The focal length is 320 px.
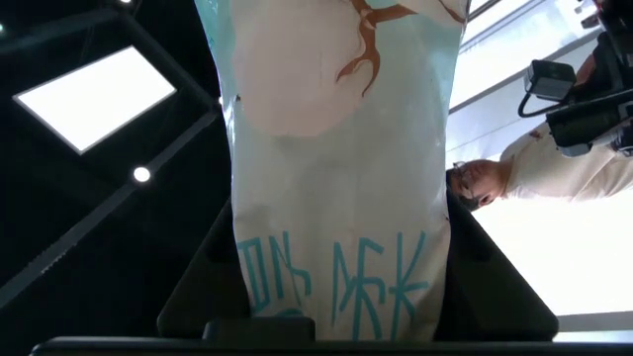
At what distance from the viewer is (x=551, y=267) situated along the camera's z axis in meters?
1.428

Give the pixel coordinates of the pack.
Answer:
(341, 148)

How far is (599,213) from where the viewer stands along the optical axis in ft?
4.384

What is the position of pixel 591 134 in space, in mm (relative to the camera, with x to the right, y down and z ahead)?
(318, -51, 368)

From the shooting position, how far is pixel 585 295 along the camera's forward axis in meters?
1.332

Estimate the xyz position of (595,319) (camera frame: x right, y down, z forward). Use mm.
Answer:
(1122, 558, 1290)

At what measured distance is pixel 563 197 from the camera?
4.453 ft

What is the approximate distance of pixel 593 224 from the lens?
1.342 m

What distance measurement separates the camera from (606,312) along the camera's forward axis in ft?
4.168

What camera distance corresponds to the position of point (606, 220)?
1318mm

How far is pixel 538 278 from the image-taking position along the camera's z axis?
1.460 metres
